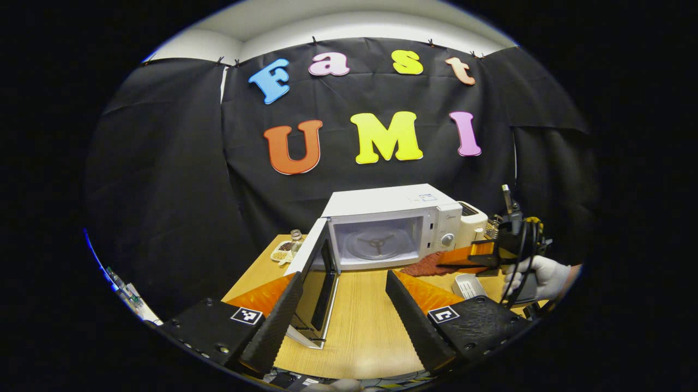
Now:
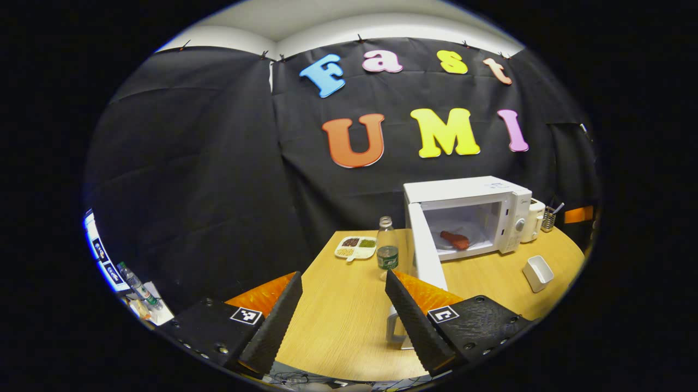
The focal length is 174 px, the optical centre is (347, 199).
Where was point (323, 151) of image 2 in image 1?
[264, 158]
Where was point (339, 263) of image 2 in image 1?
[273, 266]
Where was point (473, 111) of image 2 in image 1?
[420, 114]
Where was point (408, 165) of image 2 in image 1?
[346, 171]
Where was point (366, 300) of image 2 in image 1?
hidden
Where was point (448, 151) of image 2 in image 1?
[387, 157]
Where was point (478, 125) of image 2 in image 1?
[424, 129]
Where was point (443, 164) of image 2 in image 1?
[382, 169]
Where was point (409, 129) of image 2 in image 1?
[348, 135]
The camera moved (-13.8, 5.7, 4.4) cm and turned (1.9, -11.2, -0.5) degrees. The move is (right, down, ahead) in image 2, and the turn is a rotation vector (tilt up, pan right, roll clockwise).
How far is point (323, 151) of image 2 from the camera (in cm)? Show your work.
Match in image 1: (264, 158)
Lens distortion: too large to triangulate
Estimated depth ≈ 80.1 cm
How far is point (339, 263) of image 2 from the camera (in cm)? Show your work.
Match in image 1: (273, 266)
Lens distortion: too large to triangulate
Estimated depth ≈ 54.1 cm
